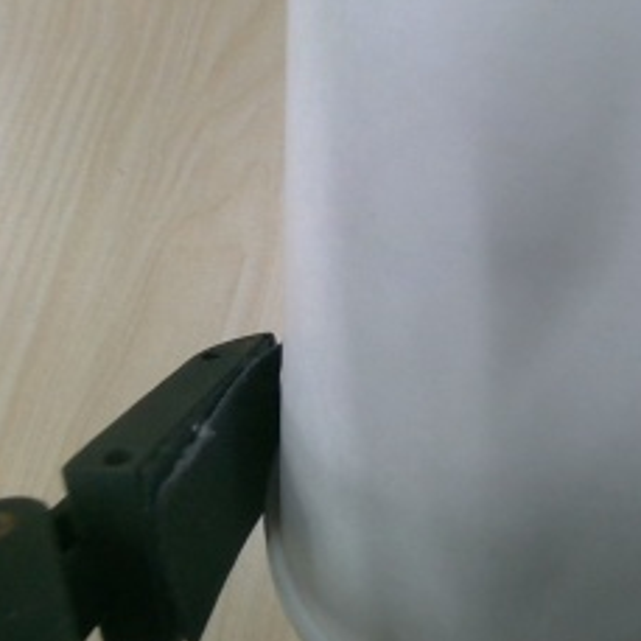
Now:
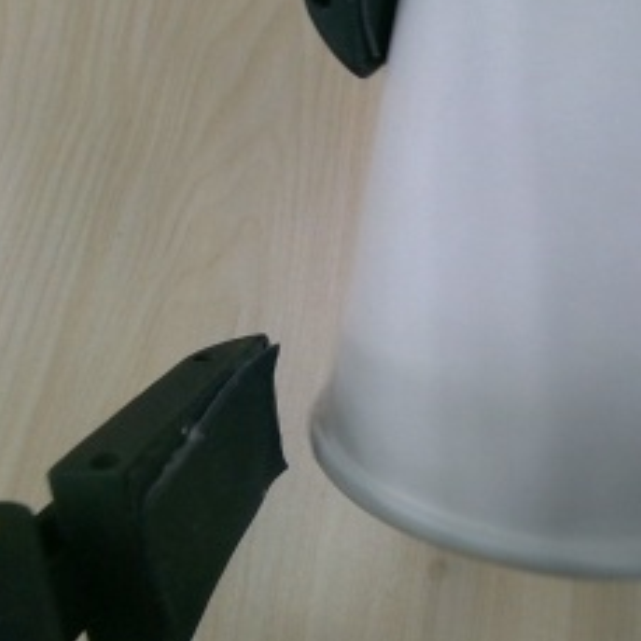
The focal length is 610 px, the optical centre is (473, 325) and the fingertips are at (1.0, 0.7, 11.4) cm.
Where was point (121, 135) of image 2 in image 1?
[126, 65]
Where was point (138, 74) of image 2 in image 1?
out of view
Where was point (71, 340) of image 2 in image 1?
[67, 280]
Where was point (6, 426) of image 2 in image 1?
out of view
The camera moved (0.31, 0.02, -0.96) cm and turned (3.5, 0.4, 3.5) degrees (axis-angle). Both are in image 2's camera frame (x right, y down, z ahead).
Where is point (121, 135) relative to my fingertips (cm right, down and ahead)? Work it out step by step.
In image 1: (126, 65)
Lens distortion: small
Without the rotation = (126, 65) rotated by (-3.5, -0.4, -3.5) degrees = (114, 128)
Shift in x = 114 − 121 = -7 px, too small to triangulate
Depth ≈ 22.9 cm
Right of the camera ≈ -13.4 cm
Down from the camera ≈ -7.2 cm
From the fingertips = (right, down, depth) − fingertips = (-13.4, -7.2, 22.9) − (1.0, 0.7, 11.4) = (-14.4, -7.9, 11.5) cm
Would closing now pinch that exact spot? no
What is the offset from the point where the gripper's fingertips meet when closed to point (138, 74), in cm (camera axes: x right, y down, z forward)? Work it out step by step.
In image 1: out of view, so can't triangulate
Depth ≈ 23.6 cm
Right of the camera ≈ -13.1 cm
Down from the camera ≈ -9.8 cm
From the fingertips = (right, down, depth) − fingertips = (-13.1, -9.8, 23.6) − (1.0, 0.7, 11.4) = (-14.1, -10.5, 12.2) cm
Would closing now pinch that exact spot? no
